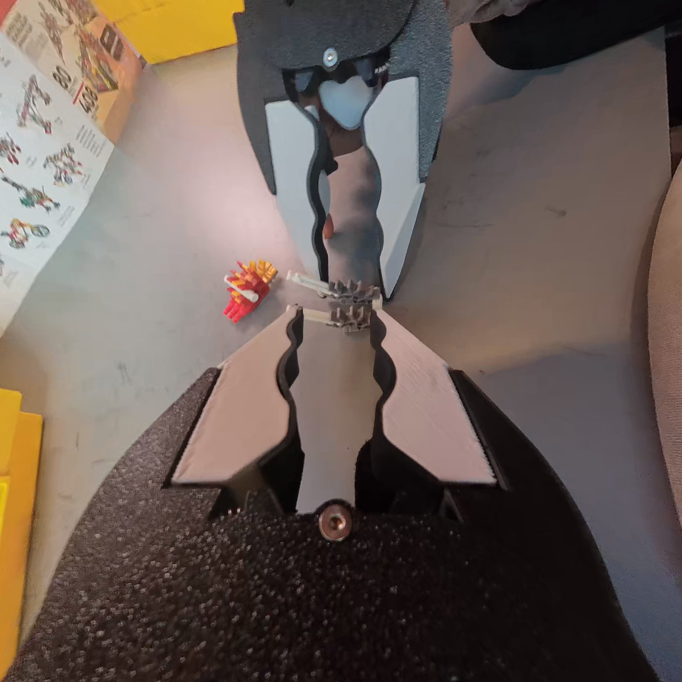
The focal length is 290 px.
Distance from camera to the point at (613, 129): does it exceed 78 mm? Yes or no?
Yes
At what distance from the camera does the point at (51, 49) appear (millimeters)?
Approximately 310 mm
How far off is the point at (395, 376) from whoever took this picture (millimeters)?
Approximately 93 mm
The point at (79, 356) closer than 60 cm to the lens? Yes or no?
Yes
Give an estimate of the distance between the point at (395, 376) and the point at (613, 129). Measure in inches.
Approximately 8.7 in
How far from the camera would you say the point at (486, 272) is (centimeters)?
Approximately 17.0 cm
